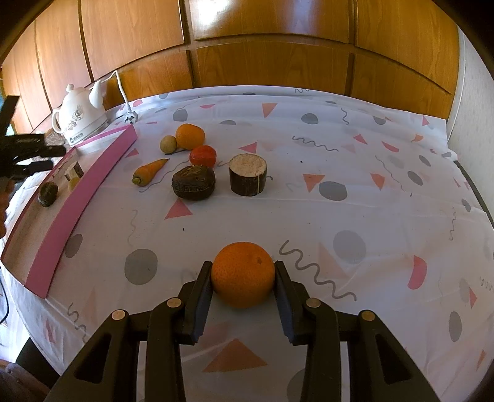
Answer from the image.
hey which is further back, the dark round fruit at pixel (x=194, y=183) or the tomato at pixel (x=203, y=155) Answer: tomato
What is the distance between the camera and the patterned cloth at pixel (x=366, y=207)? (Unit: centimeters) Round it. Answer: 15
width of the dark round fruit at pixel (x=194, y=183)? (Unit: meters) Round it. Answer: 0.04
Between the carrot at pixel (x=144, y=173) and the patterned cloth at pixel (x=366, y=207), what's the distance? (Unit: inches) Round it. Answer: 9
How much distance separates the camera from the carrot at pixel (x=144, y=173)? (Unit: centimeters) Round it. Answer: 19
